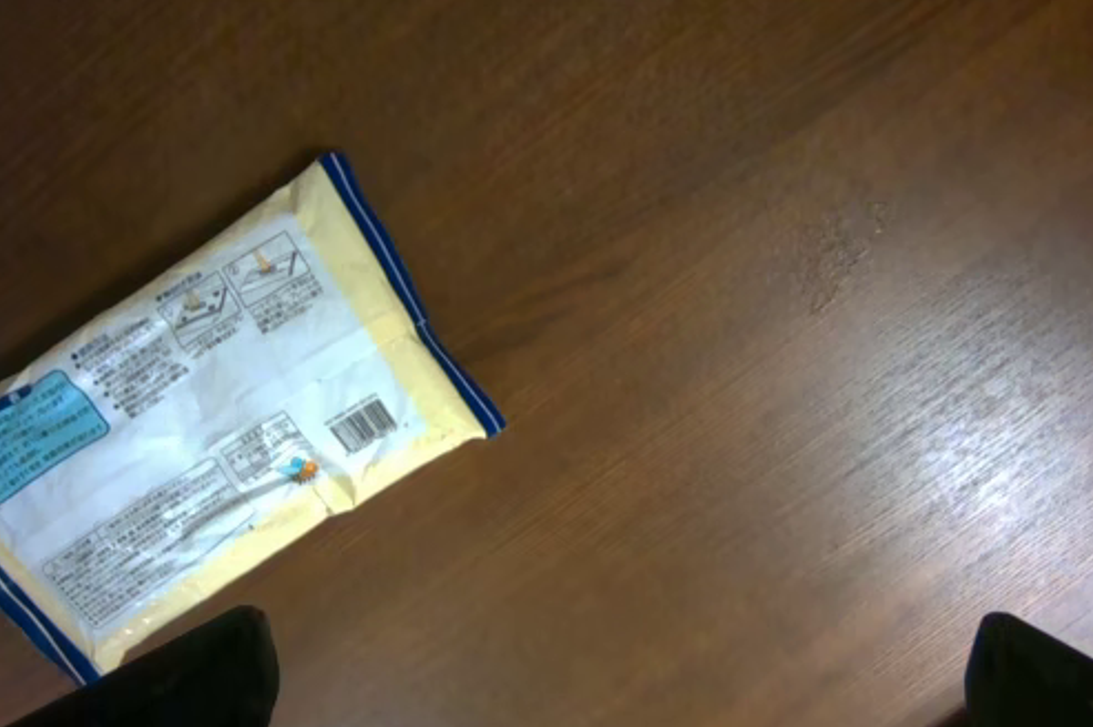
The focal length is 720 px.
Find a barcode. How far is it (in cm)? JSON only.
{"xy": [366, 424], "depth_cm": 31.0}
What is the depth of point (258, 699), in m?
0.091
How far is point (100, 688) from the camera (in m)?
0.069
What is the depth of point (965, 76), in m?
0.329
